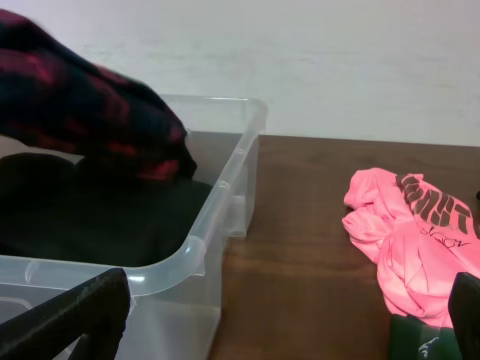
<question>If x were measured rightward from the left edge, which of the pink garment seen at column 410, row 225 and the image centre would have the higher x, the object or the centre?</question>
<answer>The object</answer>
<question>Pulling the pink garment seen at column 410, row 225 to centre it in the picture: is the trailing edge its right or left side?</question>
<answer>Right</answer>
